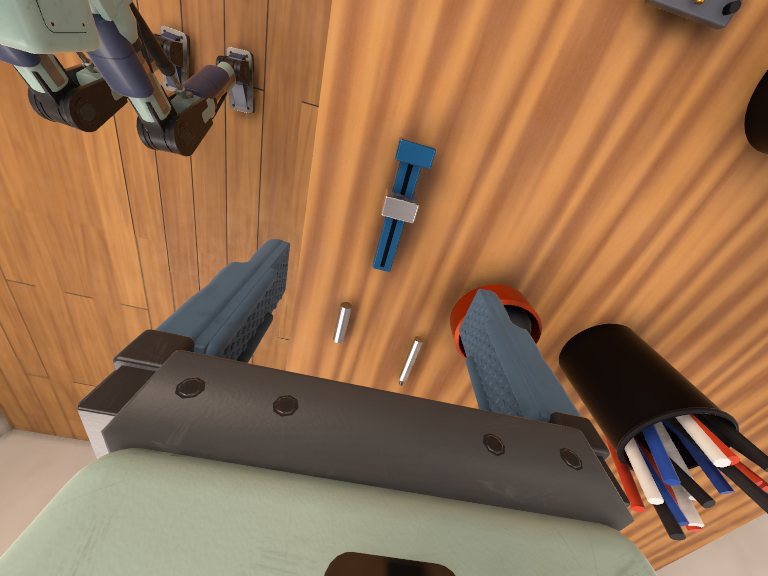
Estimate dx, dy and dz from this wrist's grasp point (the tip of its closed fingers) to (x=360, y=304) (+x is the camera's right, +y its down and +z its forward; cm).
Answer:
(-3.0, 2.2, 25.0)

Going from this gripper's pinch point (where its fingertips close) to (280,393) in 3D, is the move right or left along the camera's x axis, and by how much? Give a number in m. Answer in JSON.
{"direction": "left", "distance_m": 0.019}

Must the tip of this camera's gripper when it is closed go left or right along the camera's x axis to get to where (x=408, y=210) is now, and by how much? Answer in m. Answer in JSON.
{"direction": "right", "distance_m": 0.025}

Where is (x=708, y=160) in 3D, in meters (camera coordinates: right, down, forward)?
(0.330, -0.130, 0.303)

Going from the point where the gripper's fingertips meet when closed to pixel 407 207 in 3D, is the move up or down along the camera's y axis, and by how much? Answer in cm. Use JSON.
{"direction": "up", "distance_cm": 7.8}

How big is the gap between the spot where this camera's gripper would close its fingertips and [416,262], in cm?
22.2

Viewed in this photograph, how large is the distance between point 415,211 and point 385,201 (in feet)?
0.10

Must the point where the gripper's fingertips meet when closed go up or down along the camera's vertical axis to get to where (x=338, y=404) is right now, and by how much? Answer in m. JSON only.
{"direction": "down", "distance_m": 0.023}

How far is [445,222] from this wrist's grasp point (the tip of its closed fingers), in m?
0.22

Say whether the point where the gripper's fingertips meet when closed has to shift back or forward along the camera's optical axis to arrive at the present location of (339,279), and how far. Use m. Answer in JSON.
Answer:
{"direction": "forward", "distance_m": 0.231}

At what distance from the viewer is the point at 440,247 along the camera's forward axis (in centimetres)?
35.9

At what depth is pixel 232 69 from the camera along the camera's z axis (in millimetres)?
822

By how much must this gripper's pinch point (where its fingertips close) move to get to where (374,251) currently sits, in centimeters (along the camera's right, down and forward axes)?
(-1.0, -4.5, 21.0)

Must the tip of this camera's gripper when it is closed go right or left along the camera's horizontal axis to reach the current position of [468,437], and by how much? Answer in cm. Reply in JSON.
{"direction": "right", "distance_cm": 1.9}

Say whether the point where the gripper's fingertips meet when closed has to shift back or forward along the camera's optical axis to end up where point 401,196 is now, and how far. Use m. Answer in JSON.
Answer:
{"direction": "forward", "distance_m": 0.143}

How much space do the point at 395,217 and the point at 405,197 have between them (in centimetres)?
2.4

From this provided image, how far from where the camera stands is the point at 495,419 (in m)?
0.07

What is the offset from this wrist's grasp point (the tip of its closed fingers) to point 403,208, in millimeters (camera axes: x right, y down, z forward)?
(20, -78, 135)

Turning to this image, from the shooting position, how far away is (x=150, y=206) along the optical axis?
3.721 ft

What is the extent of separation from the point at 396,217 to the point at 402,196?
23mm
